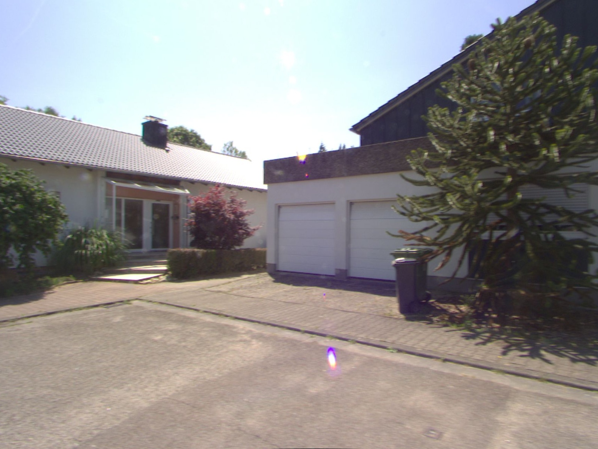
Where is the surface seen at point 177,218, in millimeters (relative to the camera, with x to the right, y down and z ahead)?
(-5333, -251, 16381)

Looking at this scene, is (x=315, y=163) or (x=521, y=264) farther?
(x=315, y=163)

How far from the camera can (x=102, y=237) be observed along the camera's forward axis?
12.1 m

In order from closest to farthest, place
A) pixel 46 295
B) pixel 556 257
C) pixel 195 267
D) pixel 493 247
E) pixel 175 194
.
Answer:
pixel 556 257 < pixel 493 247 < pixel 46 295 < pixel 195 267 < pixel 175 194

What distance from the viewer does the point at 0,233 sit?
8.35 meters

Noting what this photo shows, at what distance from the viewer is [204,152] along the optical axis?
2307cm

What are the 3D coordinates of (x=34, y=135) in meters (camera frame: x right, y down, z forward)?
(-9.67, -3.13, 13.85)

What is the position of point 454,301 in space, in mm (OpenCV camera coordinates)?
(3280, 1561, 7588)

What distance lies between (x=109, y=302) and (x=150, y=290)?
1581 mm

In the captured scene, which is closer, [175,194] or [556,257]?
[556,257]

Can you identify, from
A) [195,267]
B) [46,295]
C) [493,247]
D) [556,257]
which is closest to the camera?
[556,257]

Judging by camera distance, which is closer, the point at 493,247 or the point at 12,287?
the point at 493,247

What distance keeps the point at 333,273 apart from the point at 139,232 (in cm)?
1110

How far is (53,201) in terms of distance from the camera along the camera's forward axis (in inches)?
369

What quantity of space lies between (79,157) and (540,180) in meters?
13.9

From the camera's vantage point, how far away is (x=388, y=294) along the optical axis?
8466 mm

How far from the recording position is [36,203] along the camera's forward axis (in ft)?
29.5

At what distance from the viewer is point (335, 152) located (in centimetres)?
1048

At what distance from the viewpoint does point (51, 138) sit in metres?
14.2

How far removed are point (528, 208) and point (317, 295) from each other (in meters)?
4.60

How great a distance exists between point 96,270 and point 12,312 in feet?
16.3

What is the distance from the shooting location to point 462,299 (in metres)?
7.67

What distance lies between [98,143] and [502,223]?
15.9 m
